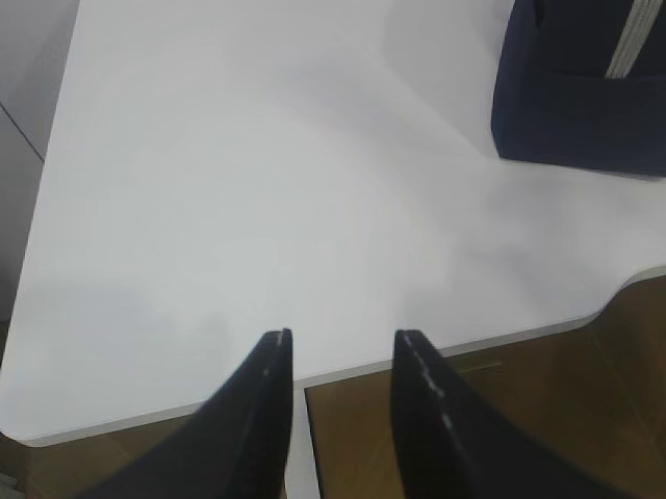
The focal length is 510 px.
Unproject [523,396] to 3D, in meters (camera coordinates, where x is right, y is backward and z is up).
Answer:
(0.394, -1.066, -0.340)

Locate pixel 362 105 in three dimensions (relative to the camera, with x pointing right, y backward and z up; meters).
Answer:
(0.028, -0.489, 0.121)

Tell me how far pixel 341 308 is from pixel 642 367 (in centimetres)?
96.9

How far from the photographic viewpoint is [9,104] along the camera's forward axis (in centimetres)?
79.8

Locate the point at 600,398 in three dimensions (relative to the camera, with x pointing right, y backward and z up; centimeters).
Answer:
(53.9, -104.1, -33.5)

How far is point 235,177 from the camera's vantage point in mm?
446

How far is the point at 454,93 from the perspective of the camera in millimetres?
489

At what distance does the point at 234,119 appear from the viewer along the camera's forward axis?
493 millimetres

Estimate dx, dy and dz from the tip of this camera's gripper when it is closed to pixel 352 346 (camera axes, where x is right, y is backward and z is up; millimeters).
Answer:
(10, -223, -41)

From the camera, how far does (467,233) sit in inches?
15.40

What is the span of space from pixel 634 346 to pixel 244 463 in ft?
4.018

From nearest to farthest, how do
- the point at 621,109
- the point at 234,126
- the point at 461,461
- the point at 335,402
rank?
1. the point at 461,461
2. the point at 621,109
3. the point at 234,126
4. the point at 335,402

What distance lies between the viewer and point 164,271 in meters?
0.391

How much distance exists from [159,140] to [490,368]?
2.910 feet

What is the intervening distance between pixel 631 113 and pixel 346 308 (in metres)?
0.241

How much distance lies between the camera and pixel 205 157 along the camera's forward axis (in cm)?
46.4

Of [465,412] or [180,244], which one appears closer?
[465,412]

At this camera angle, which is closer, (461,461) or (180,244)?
(461,461)

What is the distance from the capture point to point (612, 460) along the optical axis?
3.186 ft

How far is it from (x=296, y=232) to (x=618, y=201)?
250 millimetres

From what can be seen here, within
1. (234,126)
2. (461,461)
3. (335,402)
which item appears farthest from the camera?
(335,402)

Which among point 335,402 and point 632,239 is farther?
point 335,402

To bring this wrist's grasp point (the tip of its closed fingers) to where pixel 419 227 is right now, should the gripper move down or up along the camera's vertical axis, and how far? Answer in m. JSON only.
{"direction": "up", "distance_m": 0.039}

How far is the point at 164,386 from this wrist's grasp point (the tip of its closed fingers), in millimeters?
252

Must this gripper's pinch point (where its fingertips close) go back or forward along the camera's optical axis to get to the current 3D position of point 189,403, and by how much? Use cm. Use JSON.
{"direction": "forward", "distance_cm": 20.8}

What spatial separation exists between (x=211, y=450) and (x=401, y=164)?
0.386 m

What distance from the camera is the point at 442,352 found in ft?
1.124
